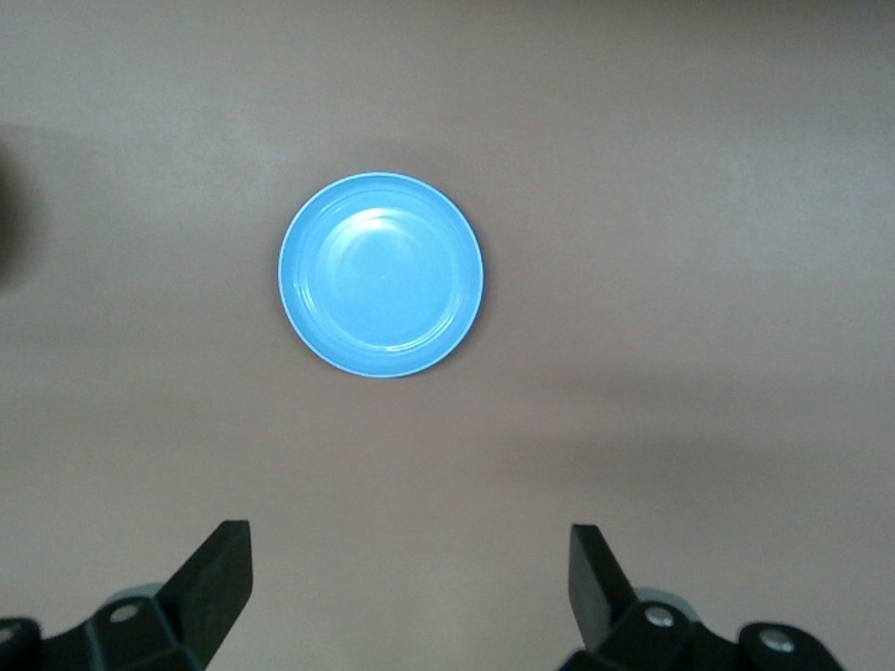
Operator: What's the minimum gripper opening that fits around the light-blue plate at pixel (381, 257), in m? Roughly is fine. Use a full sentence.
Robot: The light-blue plate at pixel (381, 257) has a width of 0.20 metres.
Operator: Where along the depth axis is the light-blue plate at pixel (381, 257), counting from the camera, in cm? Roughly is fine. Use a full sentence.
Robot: In camera coordinates, the light-blue plate at pixel (381, 257) has a depth of 54 centimetres.
